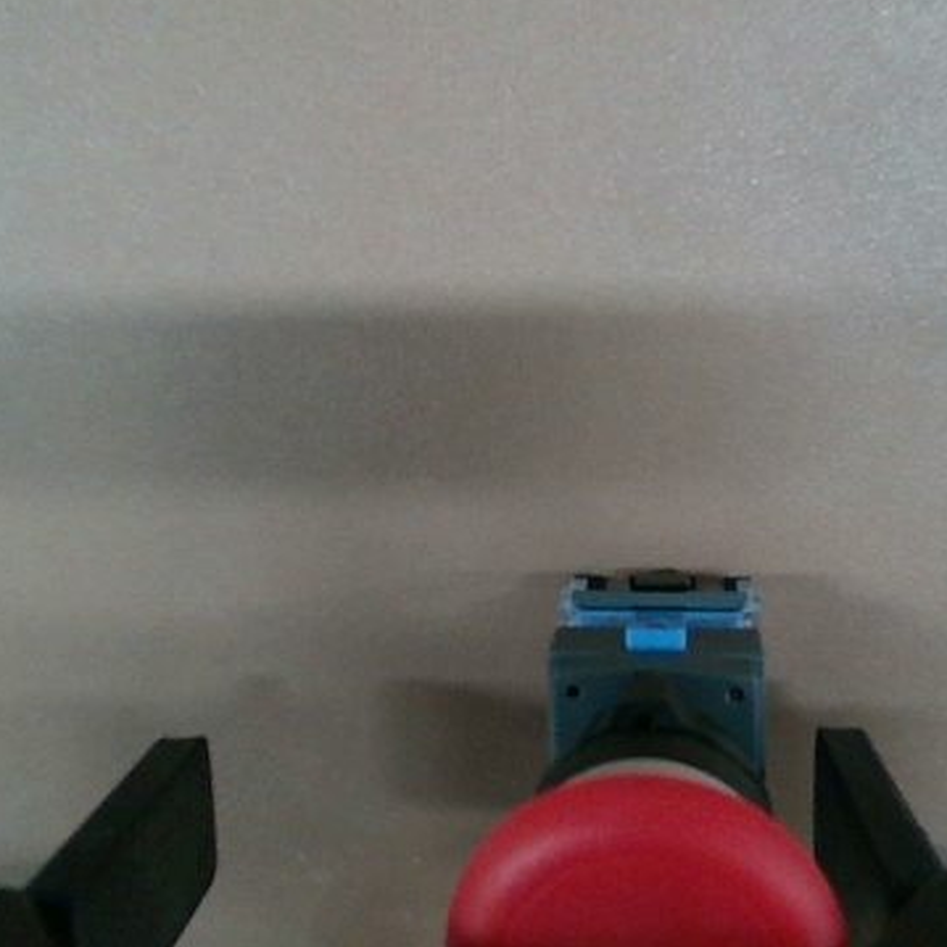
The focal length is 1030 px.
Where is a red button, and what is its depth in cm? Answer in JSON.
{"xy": [623, 885], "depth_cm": 10.3}
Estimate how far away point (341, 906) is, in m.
0.188
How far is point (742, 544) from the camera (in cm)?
17.3
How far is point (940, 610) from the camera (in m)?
0.171
